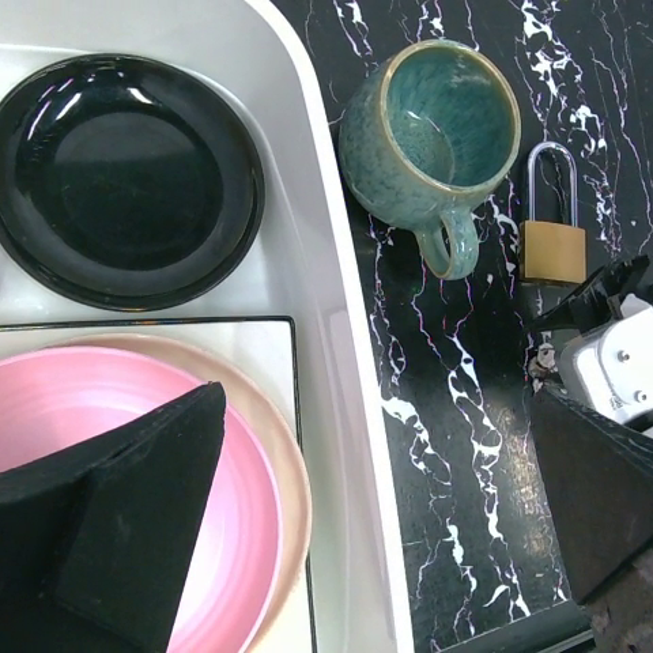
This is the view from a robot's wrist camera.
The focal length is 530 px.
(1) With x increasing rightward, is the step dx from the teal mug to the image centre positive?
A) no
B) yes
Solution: A)
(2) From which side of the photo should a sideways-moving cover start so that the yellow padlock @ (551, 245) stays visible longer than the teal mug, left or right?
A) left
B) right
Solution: A)
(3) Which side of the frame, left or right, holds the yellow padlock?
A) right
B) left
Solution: A)
